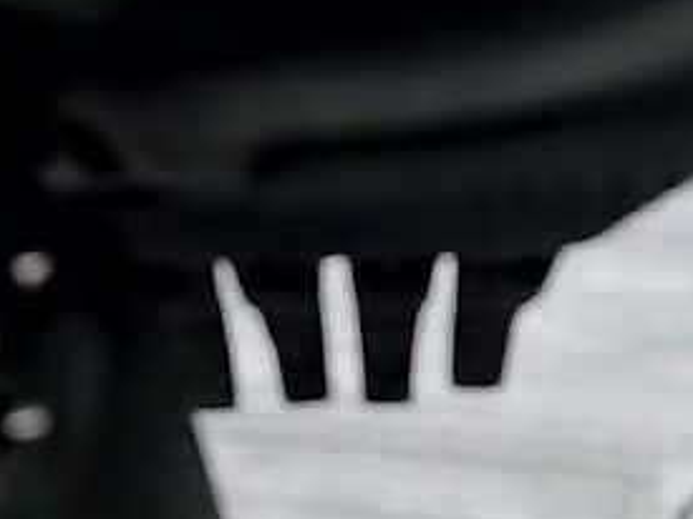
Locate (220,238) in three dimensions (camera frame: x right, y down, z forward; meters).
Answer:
(-0.011, -0.002, 0.071)

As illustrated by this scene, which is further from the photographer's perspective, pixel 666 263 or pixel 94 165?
pixel 666 263

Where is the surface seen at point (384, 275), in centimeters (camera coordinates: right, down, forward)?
(0.6, 0.3, 11.5)

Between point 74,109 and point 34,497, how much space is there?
0.030 m

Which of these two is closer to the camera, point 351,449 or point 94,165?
point 94,165

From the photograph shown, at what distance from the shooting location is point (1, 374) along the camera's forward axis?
62 millimetres

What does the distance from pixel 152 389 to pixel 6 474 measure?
16 millimetres

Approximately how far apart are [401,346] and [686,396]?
0.620 m

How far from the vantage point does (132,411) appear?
69mm

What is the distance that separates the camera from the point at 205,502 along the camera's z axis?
0.078 meters

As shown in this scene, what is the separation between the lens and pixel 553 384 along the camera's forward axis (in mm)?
681

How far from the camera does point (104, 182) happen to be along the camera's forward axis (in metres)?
0.065

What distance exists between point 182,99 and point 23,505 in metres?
0.034

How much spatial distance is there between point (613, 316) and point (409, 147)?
2.297 feet

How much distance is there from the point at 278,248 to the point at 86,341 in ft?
0.063

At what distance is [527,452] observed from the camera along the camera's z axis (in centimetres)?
64.5

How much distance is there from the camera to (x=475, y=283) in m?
0.115

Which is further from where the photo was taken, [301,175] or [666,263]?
[666,263]

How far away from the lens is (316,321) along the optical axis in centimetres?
11.7

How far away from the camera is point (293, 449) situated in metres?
0.670

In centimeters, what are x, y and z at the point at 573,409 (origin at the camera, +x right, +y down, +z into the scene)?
(20.7, 13.5, 66.6)
